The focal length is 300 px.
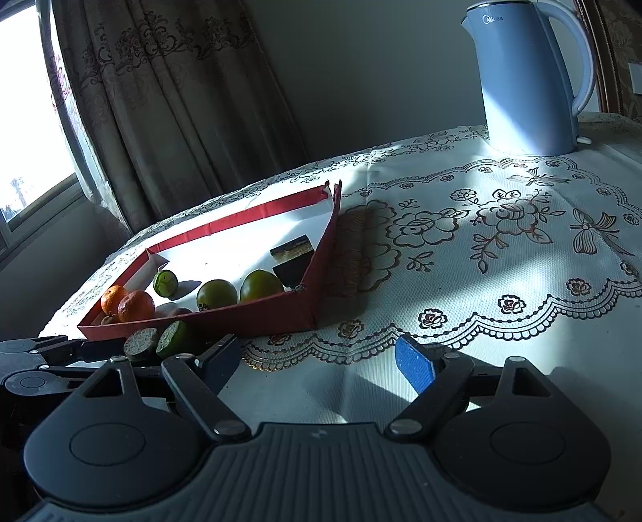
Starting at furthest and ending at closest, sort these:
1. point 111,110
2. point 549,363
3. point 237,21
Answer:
point 237,21, point 111,110, point 549,363

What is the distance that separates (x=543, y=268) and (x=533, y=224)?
6.1 cm

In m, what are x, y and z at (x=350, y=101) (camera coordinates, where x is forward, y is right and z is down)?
(1.074, 0.130, -0.667)

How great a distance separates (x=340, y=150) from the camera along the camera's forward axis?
4.036 feet

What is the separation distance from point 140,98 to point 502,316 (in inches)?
41.73

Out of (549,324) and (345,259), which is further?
(345,259)

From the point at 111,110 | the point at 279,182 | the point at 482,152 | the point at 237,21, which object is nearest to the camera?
the point at 482,152

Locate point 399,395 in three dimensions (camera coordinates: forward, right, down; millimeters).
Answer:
(138, 41, 64)

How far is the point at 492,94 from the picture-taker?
12.66 inches

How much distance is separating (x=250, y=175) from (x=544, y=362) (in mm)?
1139

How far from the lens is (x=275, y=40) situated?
102.6 centimetres

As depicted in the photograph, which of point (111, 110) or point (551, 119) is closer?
point (551, 119)

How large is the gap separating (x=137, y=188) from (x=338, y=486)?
96.6 cm

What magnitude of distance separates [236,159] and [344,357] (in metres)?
1.03

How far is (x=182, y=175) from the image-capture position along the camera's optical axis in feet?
2.90

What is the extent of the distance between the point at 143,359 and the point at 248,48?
136.2 centimetres

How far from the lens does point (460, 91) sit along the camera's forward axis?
0.84 m

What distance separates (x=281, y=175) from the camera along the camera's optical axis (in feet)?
2.01

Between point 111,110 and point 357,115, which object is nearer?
point 111,110

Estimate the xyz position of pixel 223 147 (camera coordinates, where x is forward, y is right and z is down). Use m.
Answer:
(0.980, -0.337, -0.430)

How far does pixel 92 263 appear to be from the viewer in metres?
0.81

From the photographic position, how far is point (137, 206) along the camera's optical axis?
785mm

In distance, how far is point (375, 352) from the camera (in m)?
0.17
